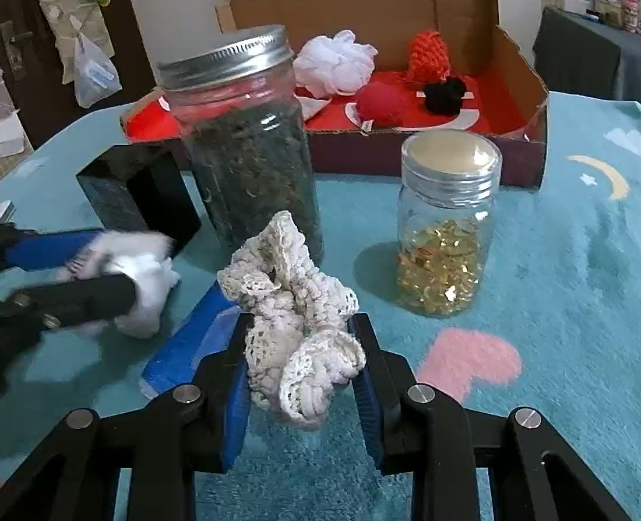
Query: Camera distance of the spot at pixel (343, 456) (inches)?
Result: Approximately 5.0 in.
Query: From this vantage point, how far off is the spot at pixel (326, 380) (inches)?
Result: Approximately 3.3 in.
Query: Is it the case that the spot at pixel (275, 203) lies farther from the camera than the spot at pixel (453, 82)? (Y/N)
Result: N.
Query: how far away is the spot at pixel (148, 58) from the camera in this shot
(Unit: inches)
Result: Approximately 59.5 in.
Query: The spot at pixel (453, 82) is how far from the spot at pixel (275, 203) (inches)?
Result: Approximately 9.6 in.
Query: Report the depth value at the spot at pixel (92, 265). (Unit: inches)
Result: Approximately 5.8 in.
